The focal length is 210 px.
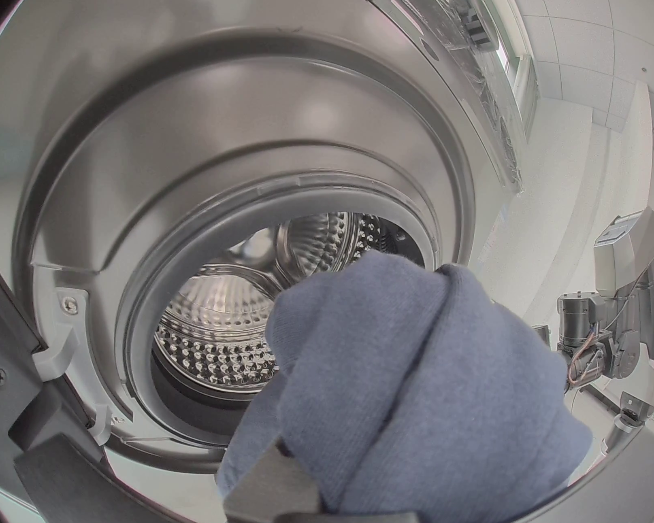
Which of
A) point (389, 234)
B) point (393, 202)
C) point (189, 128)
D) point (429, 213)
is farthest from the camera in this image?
point (389, 234)

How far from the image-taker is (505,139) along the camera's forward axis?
0.545ft

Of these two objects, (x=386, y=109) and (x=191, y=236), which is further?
(x=386, y=109)

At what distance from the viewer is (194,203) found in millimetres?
85

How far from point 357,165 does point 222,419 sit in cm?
29.1

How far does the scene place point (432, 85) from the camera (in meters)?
0.106

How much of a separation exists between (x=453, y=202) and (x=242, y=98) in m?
0.199

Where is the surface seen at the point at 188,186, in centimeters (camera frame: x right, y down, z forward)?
(-6.1, -3.3, 8.2)

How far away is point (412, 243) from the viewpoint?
18.8 cm

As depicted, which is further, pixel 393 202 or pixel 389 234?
pixel 389 234

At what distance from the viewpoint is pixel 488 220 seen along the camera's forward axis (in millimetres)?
238

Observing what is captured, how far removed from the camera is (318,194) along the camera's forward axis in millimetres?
111

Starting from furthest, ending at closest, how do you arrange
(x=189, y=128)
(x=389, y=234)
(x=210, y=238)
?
(x=389, y=234) > (x=210, y=238) > (x=189, y=128)

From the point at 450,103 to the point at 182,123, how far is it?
17.0cm

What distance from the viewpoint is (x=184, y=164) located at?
3.06 inches

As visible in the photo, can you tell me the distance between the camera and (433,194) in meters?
0.168

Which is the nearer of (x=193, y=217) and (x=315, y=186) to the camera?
(x=193, y=217)

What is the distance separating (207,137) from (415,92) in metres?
0.124

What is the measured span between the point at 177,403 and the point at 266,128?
0.229m

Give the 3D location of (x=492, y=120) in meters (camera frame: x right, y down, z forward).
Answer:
(0.156, -0.140, 0.143)

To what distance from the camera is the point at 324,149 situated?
0.107 m

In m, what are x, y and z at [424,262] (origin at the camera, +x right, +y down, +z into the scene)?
(0.099, 0.001, 0.199)

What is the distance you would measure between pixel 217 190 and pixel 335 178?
0.061m
